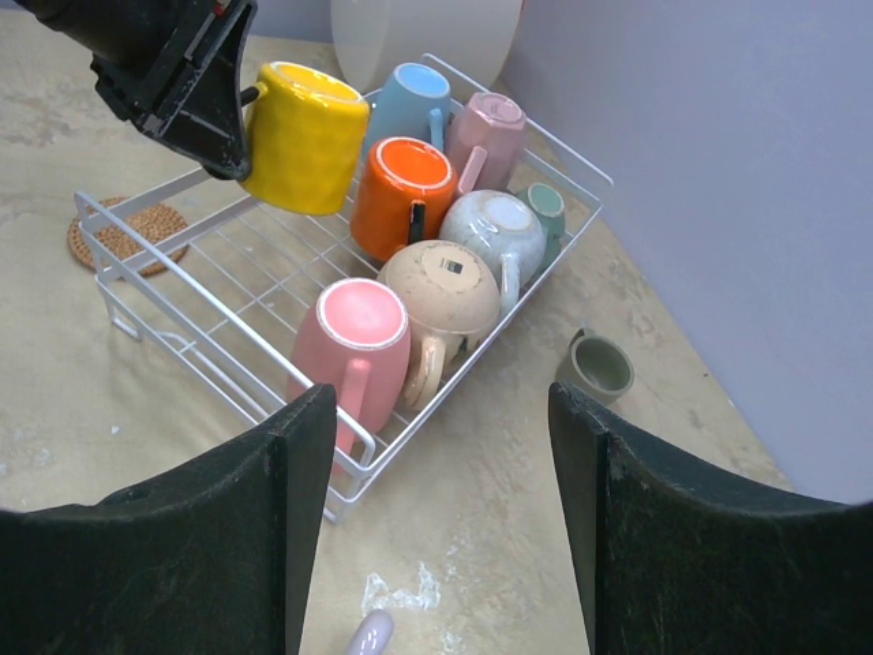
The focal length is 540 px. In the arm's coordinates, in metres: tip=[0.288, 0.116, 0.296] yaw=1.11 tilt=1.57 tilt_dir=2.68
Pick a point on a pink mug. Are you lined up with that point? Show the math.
Pink mug: pixel (352, 347)
Spot straight below the gripper: (322, 608)
Gap right in the picture ≈ -0.015 m, after correcting for the viewing angle (in raw pixels, the point is right of the landing spot)
Gap up in the picture ≈ 0.112 m
Picture right, in the arm's axes = (cos(yaw), sin(yaw)) = (cos(1.11), sin(1.11)) = (0.445, 0.896)
Picture up, in the arm's axes = (-sin(yaw), cos(yaw)) = (-0.896, 0.445)
Move = gap right × picture right + gap up × picture up = -0.015 × (0.445, 0.896) + 0.112 × (-0.896, 0.445) = (-0.107, 0.036) m
Goal = tip + move = (0.288, 0.116) + (-0.107, 0.036) = (0.181, 0.152) m
Length of the move = √((-0.107)² + 0.036²) = 0.113 m
Lined up (within 0.02 m)? 0.113 ≥ 0.02, so no
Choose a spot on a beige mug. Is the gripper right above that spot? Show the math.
Beige mug: pixel (444, 283)
Spot straight below the gripper: (322, 608)
Gap right in the picture ≈ 0.045 m
Gap up in the picture ≈ 0.192 m
Picture right, in the arm's axes = (cos(yaw), sin(yaw)) = (cos(1.11), sin(1.11)) = (0.445, 0.896)
Picture up, in the arm's axes = (-sin(yaw), cos(yaw)) = (-0.896, 0.445)
Move = gap right × picture right + gap up × picture up = 0.045 × (0.445, 0.896) + 0.192 × (-0.896, 0.445) = (-0.152, 0.126) m
Goal = tip + move = (0.288, 0.116) + (-0.152, 0.126) = (0.136, 0.242) m
Length of the move = √((-0.152)² + 0.126²) = 0.197 m
Lined up (within 0.02 m)? 0.197 ≥ 0.02, so no
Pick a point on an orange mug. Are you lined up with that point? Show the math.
Orange mug: pixel (407, 180)
Spot straight below the gripper: (322, 608)
Gap right in the picture ≈ 0.012 m
Gap up in the picture ≈ 0.305 m
Picture right, in the arm's axes = (cos(yaw), sin(yaw)) = (cos(1.11), sin(1.11)) = (0.445, 0.896)
Picture up, in the arm's axes = (-sin(yaw), cos(yaw)) = (-0.896, 0.445)
Move = gap right × picture right + gap up × picture up = 0.012 × (0.445, 0.896) + 0.305 × (-0.896, 0.445) = (-0.268, 0.146) m
Goal = tip + move = (0.288, 0.116) + (-0.268, 0.146) = (0.020, 0.262) m
Length of the move = √((-0.268)² + 0.146²) = 0.305 m
Lined up (within 0.02 m)? 0.305 ≥ 0.02, so no
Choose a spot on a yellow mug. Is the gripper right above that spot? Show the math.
Yellow mug: pixel (307, 116)
Spot straight below the gripper: (322, 608)
Gap right in the picture ≈ -0.070 m
Gap up in the picture ≈ 0.263 m
Picture right, in the arm's axes = (cos(yaw), sin(yaw)) = (cos(1.11), sin(1.11)) = (0.445, 0.896)
Picture up, in the arm's axes = (-sin(yaw), cos(yaw)) = (-0.896, 0.445)
Move = gap right × picture right + gap up × picture up = -0.070 × (0.445, 0.896) + 0.263 × (-0.896, 0.445) = (-0.267, 0.054) m
Goal = tip + move = (0.288, 0.116) + (-0.267, 0.054) = (0.021, 0.170) m
Length of the move = √((-0.267)² + 0.054²) = 0.272 m
Lined up (within 0.02 m)? 0.272 ≥ 0.02, so no
